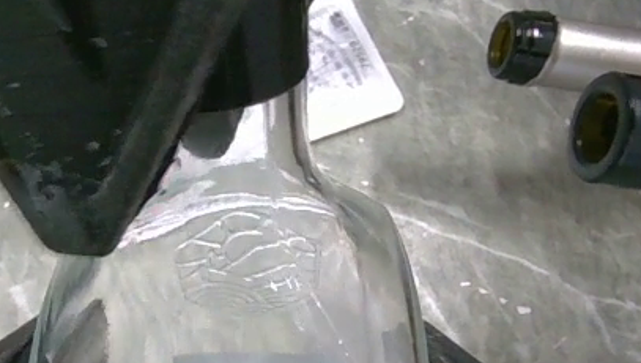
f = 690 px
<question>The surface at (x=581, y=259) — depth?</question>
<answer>about 13.6 inches</answer>
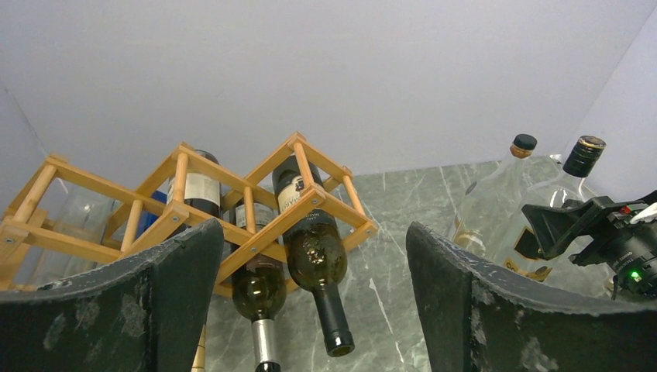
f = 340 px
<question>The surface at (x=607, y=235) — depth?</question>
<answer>about 14.3 inches</answer>
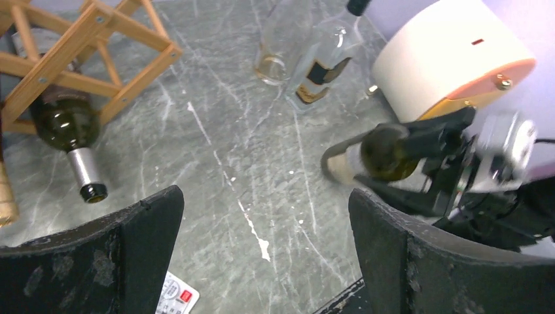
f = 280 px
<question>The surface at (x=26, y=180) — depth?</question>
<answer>about 16.1 inches</answer>
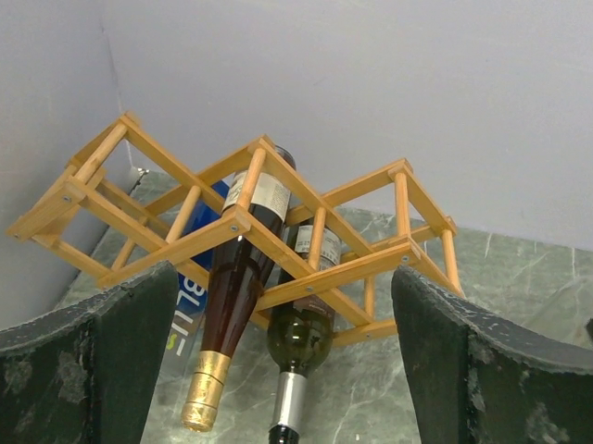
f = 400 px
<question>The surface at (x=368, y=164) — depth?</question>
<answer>about 26.0 inches</answer>
